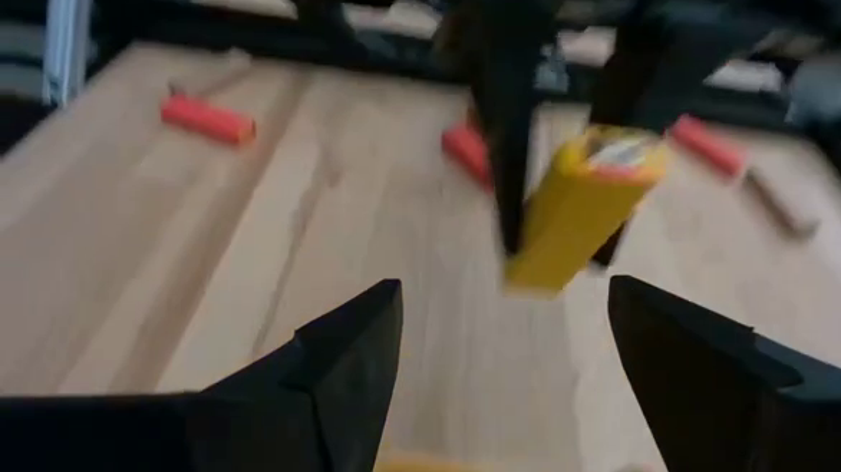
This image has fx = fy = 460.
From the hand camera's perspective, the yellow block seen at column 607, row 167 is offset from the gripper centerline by 28 millimetres up.
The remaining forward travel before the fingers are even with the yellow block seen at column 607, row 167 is 13 millimetres.
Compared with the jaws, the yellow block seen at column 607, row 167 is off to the right.
